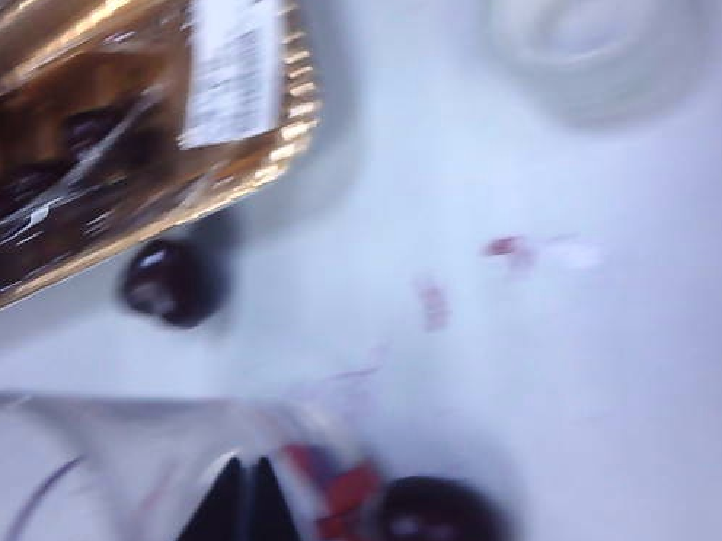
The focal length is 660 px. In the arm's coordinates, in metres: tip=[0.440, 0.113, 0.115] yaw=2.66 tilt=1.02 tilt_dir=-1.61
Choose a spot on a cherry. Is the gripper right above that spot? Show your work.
Cherry: pixel (440, 521)
Spot straight below the gripper: (473, 455)
Offset right in the image ≈ 0.000 m
Offset up in the image ≈ -0.013 m
Image right, in the arm's axes = (cos(yaw), sin(yaw)) = (cos(2.66), sin(2.66)) = (-0.886, 0.463)
Image up, in the arm's axes = (-sin(yaw), cos(yaw)) = (-0.463, -0.886)
Move = offset right * image right + offset up * image up = 0.000 * (-0.886, 0.463) + (-0.013) * (-0.463, -0.886) = (0.006, 0.012) m
New position = tip + move = (0.440, 0.113) + (0.006, 0.012) = (0.446, 0.125) m
Length of the move = sqrt(0.006^2 + 0.012^2) = 0.013 m
Lined up (within 0.02 m)? 0.013 < 0.02, so yes
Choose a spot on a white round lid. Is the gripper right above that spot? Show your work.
White round lid: pixel (593, 12)
Spot straight below the gripper: (473, 455)
Offset right in the image ≈ 0.041 m
Offset up in the image ≈ 0.106 m
Image right, in the arm's axes = (cos(yaw), sin(yaw)) = (cos(2.66), sin(2.66)) = (-0.886, 0.463)
Image up, in the arm's axes = (-sin(yaw), cos(yaw)) = (-0.463, -0.886)
Move = offset right * image right + offset up * image up = 0.041 * (-0.886, 0.463) + 0.106 * (-0.463, -0.886) = (-0.085, -0.075) m
New position = tip + move = (0.440, 0.113) + (-0.085, -0.075) = (0.355, 0.038) m
Length of the move = sqrt((-0.085)^2 + (-0.075)^2) = 0.113 m
Lined up (within 0.02 m)? 0.113 >= 0.02, so no
